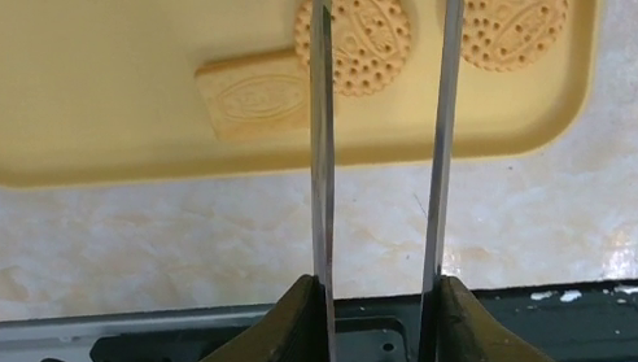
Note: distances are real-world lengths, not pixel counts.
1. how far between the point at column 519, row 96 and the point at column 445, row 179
53 mm.
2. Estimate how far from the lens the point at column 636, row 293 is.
297 mm.
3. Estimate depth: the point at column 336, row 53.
236 mm.
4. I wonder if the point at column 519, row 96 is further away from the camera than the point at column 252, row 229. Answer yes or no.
No.
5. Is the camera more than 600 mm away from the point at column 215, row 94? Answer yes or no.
No.
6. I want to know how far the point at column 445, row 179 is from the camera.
273 mm.
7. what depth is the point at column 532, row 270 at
300 mm.
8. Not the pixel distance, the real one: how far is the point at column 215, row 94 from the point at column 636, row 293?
250 mm.
